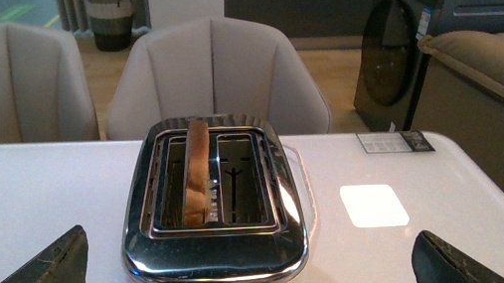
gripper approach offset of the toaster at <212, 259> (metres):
0.14
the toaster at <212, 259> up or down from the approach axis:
down
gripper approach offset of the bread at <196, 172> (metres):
0.21
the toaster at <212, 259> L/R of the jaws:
left
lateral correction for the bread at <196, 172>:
left
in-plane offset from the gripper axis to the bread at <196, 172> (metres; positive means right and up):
[-0.03, -0.12]
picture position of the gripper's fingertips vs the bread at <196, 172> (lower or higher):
lower
